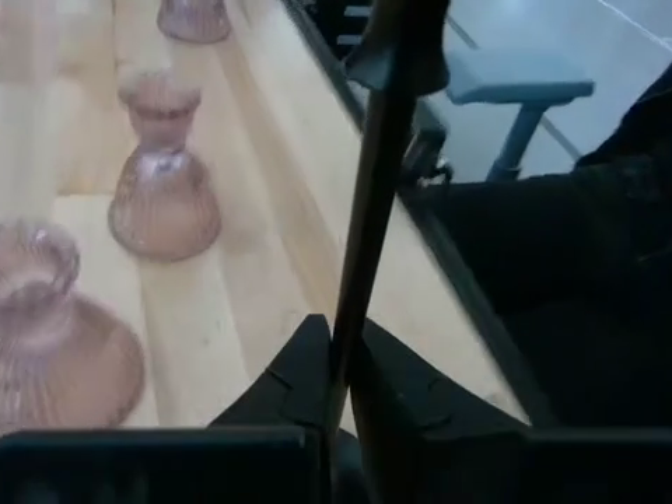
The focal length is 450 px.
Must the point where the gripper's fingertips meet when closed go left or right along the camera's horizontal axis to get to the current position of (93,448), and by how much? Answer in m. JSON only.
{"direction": "left", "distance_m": 0.020}

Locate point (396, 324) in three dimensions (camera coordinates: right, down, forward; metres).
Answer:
(0.035, 0.043, 0.274)

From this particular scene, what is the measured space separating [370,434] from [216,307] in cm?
18.2

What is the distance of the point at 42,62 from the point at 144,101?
21.4 centimetres

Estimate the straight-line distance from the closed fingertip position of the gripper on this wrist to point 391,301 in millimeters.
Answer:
177

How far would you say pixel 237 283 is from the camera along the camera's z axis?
0.861 feet

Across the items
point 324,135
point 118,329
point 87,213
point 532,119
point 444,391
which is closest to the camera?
point 444,391

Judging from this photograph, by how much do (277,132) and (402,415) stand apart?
32.7 cm

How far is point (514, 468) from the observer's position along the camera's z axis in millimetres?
39

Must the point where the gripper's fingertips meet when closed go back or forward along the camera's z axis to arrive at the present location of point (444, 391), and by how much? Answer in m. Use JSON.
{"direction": "back", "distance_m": 0.040}

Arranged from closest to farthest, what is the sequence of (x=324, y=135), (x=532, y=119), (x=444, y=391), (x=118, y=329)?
(x=444, y=391) < (x=118, y=329) < (x=324, y=135) < (x=532, y=119)

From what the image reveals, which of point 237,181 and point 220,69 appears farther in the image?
point 220,69

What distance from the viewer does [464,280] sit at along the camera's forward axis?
308 millimetres

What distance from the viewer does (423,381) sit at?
0.073 metres

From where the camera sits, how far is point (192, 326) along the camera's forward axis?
0.238 m

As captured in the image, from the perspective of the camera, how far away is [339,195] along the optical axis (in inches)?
13.13

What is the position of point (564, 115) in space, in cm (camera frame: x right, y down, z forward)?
(86.9, -52.2, 180.6)

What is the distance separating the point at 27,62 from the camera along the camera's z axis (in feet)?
1.119

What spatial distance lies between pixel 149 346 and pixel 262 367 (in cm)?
5.9

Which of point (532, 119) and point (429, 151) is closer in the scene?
point (429, 151)

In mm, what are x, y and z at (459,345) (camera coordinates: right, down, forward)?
(73, 56, 276)

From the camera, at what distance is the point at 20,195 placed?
0.856 feet

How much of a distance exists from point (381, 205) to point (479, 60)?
638 millimetres

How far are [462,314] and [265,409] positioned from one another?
0.247 metres

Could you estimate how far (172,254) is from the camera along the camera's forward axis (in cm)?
26.1

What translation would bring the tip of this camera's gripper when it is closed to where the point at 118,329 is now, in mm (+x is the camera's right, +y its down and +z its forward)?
(-101, 16, 90)

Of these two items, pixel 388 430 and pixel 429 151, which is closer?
pixel 388 430
